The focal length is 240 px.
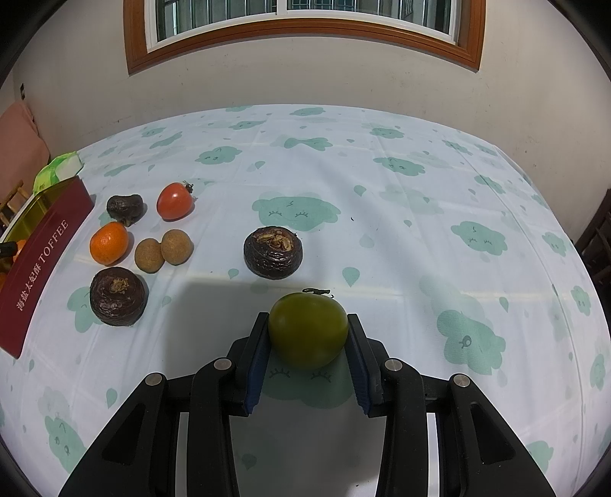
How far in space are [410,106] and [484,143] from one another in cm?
44.1

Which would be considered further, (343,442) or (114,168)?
(114,168)

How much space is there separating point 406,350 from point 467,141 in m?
0.489

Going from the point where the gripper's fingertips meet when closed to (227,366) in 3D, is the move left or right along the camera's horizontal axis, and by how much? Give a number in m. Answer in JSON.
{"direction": "left", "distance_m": 0.029}

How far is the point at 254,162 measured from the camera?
24.8cm

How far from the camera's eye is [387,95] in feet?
2.257

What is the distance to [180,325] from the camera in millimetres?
125

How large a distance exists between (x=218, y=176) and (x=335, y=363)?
0.709ft

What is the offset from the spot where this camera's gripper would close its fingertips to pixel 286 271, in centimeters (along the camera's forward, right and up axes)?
(1.3, -1.3, 2.9)

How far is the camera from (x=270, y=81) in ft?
2.327

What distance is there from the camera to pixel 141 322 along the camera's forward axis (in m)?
0.123

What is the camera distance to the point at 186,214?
191mm

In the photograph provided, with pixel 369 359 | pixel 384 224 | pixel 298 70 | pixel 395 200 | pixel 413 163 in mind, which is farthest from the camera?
pixel 298 70

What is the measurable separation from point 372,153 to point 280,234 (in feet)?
0.664

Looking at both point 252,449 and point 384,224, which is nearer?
point 252,449

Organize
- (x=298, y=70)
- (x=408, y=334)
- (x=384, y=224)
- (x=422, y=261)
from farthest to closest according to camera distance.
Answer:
(x=298, y=70)
(x=384, y=224)
(x=422, y=261)
(x=408, y=334)

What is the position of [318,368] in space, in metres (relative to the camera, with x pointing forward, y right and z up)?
(0.106, 0.006, -0.053)

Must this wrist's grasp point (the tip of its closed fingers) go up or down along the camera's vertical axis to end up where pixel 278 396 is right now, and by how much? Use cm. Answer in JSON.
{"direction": "down", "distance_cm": 3.2}

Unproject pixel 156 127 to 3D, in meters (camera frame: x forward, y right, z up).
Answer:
(0.399, -0.346, 0.303)

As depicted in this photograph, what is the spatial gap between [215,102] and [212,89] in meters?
0.062

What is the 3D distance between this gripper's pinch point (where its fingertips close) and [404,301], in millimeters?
63

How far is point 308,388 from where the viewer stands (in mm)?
106

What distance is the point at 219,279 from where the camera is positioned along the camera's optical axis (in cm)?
14.7

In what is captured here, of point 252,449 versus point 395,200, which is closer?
point 252,449

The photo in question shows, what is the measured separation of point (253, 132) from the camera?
31.6 cm

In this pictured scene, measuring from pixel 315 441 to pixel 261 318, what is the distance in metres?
0.067

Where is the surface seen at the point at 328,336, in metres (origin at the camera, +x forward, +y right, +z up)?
(0.097, 0.009, -0.033)
